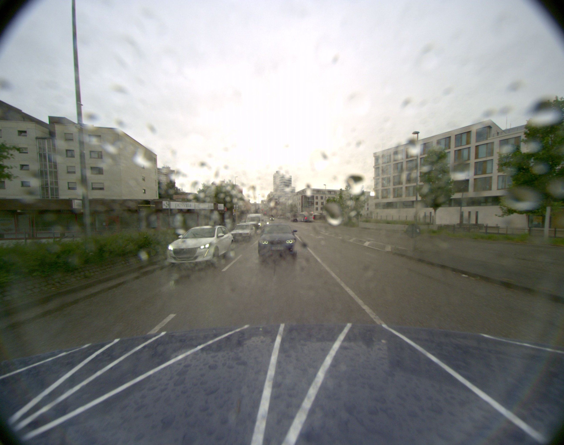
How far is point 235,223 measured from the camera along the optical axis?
4949cm

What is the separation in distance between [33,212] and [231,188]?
36.3m

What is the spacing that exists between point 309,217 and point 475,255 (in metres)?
53.4

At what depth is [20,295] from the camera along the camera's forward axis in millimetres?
4287

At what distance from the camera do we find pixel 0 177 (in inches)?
198

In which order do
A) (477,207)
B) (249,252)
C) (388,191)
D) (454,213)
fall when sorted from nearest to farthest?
(249,252)
(477,207)
(454,213)
(388,191)

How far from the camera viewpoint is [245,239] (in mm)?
15600

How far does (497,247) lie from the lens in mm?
10452

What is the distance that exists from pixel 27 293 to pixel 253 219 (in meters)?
22.1

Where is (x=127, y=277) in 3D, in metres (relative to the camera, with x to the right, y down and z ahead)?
(-5.16, 1.74, 6.57)

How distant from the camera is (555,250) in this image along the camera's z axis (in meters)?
9.54

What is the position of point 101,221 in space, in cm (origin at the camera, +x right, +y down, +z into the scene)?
(-2077, -39, 2271)

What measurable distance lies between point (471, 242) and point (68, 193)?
53167 mm

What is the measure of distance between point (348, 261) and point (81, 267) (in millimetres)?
8716

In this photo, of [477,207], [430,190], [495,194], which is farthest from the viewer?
[477,207]

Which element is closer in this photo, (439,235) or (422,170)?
(439,235)

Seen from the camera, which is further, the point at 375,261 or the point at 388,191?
the point at 388,191

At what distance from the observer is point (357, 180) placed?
31.2m

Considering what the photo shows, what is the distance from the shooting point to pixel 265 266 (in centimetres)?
727

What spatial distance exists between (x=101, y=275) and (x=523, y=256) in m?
15.5

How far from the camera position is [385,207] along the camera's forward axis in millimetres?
56700

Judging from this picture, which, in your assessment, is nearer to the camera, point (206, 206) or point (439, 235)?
point (439, 235)

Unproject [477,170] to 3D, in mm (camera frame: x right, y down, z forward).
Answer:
(39183, -10913, 39961)
